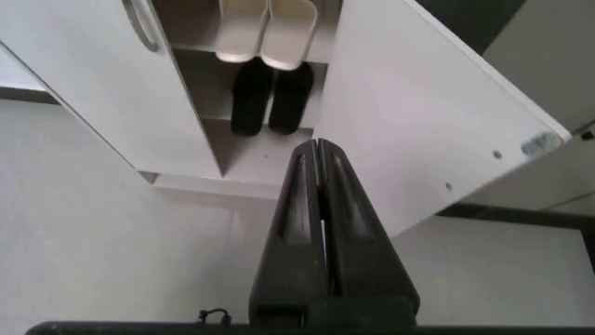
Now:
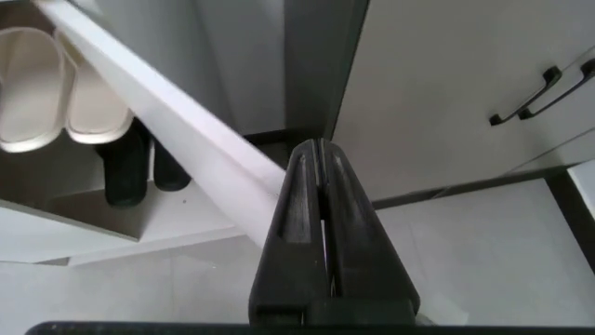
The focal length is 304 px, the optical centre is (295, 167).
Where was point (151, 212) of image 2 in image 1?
[238, 156]
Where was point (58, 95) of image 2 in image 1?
[258, 32]
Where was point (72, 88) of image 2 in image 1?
[265, 30]
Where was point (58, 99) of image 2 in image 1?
[257, 34]
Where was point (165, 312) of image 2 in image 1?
[220, 245]
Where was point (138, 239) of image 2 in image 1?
[223, 175]
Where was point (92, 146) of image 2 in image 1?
[225, 86]
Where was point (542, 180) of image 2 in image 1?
[578, 232]
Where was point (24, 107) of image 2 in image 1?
[235, 34]
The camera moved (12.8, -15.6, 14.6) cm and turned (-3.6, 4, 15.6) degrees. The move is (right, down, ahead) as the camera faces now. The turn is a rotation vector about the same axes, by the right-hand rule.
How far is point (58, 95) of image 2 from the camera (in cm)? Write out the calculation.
Same point in image 1: (258, 32)
Lens distortion: small
With the camera's turn undone = (258, 32) rotated by (3.6, -4, -15.6) degrees = (196, 25)
Parallax in x = 196 - 58 = 138 px
Pixels from centre = 196 - 295 = -99 px
Depth = (focal length * move right - pixels from centre * move ahead) / parallax = (304 * 12.8 - (-99) * 14.6) / 138 = (3891.2 - (-1445.4)) / 138 = 5336.6 / 138 = 38.7 cm
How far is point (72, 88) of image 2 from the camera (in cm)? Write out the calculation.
Same point in image 1: (265, 30)
Lens distortion: small
With the camera's turn undone = (265, 30) rotated by (3.6, -4, -15.6) degrees = (202, 21)
Parallax in x = 202 - 72 = 130 px
Pixels from centre = 202 - 295 = -93 px
Depth = (focal length * move right - pixels from centre * move ahead) / parallax = (304 * 12.8 - (-93) * 14.6) / 130 = (3891.2 - (-1357.8)) / 130 = 5249 / 130 = 40.4 cm
